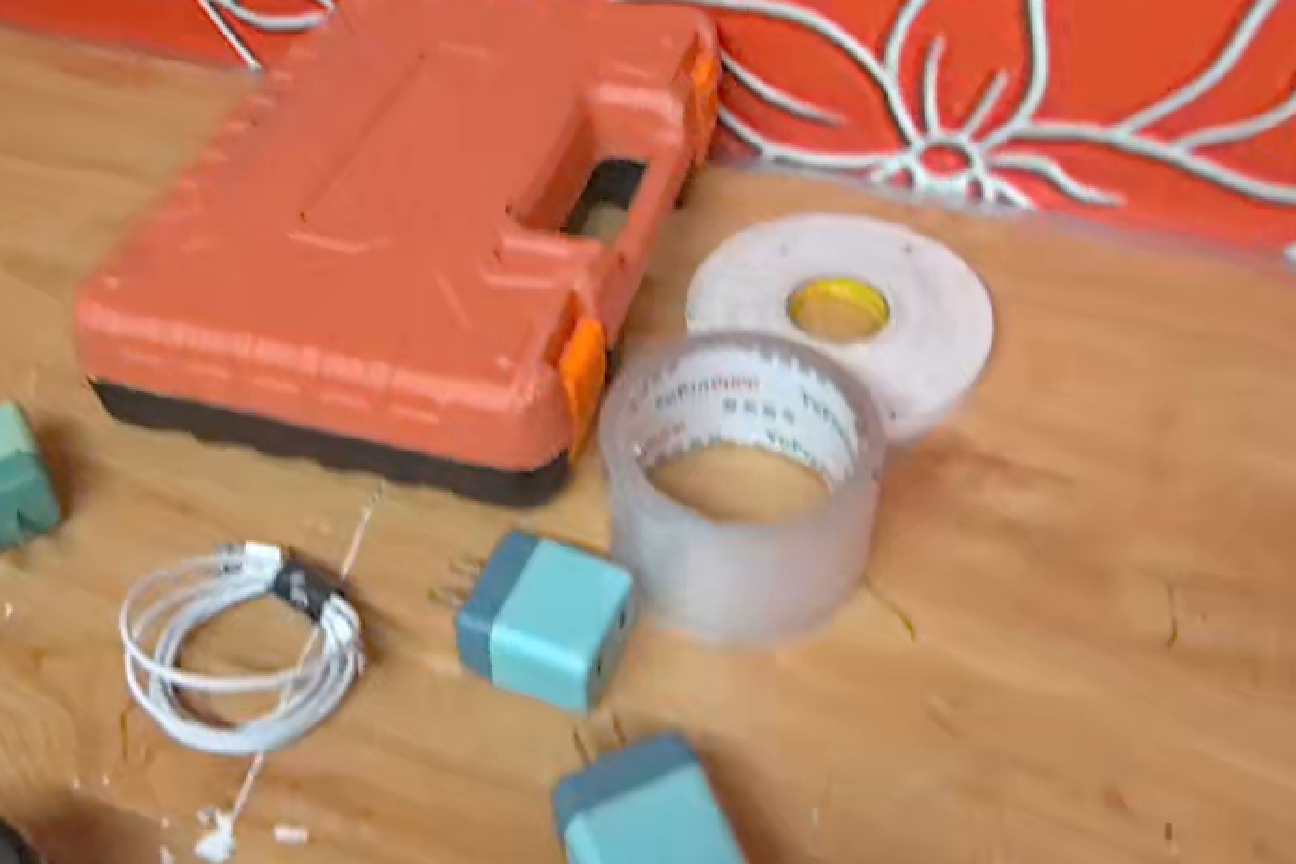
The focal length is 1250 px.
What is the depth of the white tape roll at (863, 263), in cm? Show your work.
Physical span ≈ 12.2 cm
Opposite edges: (730, 238), (979, 377)
Span in the image = √((979 − 730)² + (377 − 238)²) = 285 px
Depth = focal length × physical span / span in the image = 1250 × 12.2 / 285 = 53.5 cm
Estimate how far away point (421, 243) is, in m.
0.477
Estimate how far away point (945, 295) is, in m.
0.524
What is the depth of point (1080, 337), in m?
0.520
